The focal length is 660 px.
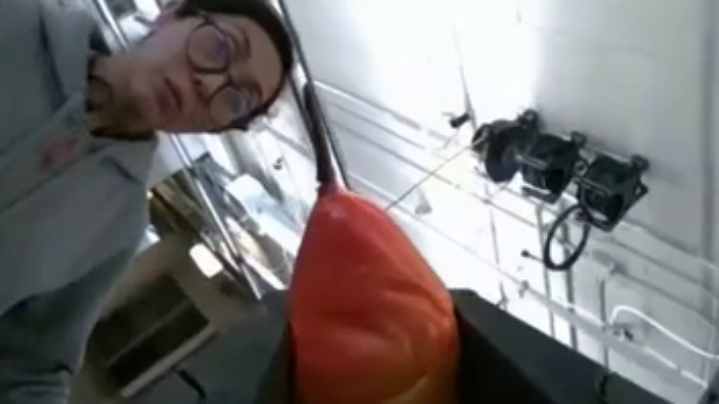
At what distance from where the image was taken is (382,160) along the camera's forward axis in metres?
3.611

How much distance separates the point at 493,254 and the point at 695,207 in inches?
45.91

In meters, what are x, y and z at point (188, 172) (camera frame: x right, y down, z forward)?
(-1.181, -0.204, 4.453)

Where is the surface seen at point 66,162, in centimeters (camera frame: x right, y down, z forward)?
(-26.8, -3.6, 57.8)

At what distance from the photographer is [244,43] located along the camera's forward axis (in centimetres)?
63.5

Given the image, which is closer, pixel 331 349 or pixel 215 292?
pixel 331 349

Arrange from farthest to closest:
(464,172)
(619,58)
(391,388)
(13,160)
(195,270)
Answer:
(195,270), (464,172), (619,58), (13,160), (391,388)

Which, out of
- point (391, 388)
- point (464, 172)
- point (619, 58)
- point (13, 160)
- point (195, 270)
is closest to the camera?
point (391, 388)

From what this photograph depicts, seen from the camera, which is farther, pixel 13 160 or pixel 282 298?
pixel 13 160

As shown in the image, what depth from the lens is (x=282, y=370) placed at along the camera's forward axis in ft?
0.271

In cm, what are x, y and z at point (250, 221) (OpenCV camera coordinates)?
(-76.8, 13.5, 453.8)

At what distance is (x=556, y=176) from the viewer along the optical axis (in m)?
2.562

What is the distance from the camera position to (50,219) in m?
0.570

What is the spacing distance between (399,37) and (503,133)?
662mm

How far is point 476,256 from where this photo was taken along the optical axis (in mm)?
3549

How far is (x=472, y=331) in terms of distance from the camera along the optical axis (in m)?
0.090

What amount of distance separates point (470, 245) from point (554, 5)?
1546mm

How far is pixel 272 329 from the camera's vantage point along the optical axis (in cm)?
8.6

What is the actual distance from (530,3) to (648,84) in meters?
0.479

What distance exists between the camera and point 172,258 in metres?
4.393

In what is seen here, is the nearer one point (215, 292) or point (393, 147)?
point (393, 147)

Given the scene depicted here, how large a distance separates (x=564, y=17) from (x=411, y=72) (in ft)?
2.819

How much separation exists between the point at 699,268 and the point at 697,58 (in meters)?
0.908
